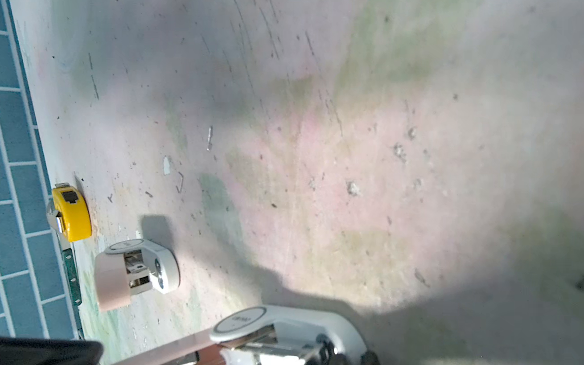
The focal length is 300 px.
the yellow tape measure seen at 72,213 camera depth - 15.9 inches
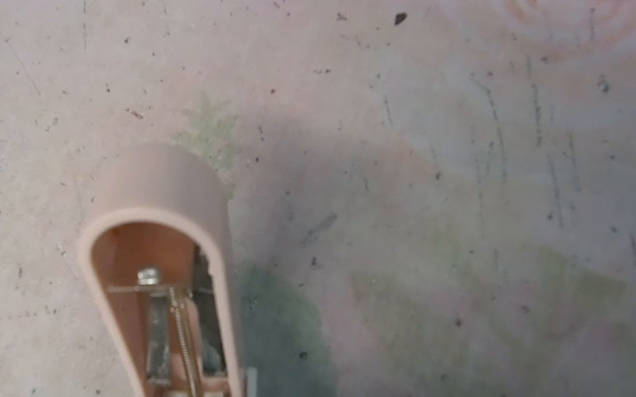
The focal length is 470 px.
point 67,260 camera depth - 5.0 inches
